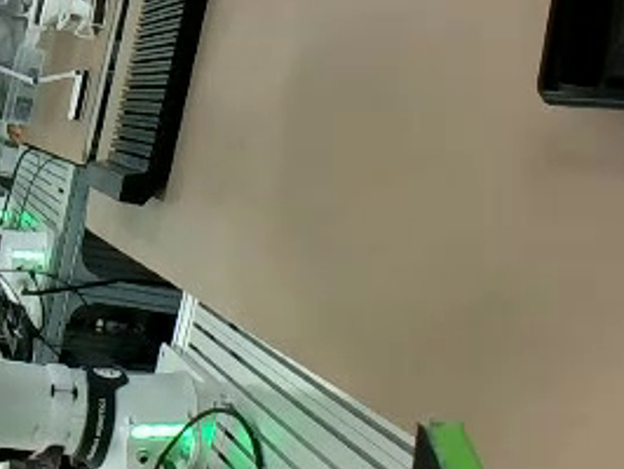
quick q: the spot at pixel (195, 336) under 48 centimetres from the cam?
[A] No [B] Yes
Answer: A
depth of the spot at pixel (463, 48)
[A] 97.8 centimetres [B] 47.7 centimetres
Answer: B
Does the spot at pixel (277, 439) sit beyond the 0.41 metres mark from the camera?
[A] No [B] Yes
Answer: B
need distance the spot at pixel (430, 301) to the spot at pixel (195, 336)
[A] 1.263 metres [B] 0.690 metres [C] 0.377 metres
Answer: B
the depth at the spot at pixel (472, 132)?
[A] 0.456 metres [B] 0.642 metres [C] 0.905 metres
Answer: A
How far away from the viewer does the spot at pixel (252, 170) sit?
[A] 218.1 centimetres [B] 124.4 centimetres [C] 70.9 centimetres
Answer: C
